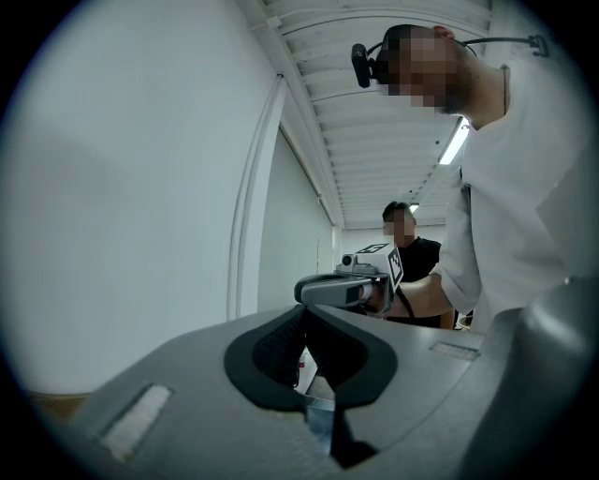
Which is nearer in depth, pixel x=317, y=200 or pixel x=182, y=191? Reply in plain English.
Of pixel x=317, y=200 and pixel x=182, y=191, the camera is closer to pixel x=182, y=191.
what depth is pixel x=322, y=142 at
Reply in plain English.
Along the camera's viewing axis, pixel x=322, y=142 is 1.82 m out.
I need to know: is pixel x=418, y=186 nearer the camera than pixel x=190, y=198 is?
No
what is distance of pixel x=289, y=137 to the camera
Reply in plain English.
Relative to the camera, pixel x=289, y=137 sits at a depth of 1.38 m.
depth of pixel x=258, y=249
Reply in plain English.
Pixel x=258, y=249 has a depth from the camera of 0.55 m.
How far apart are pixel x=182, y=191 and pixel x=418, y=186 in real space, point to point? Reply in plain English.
The real-world distance between pixel x=182, y=191 and pixel x=418, y=186 is approximately 3.88 m.
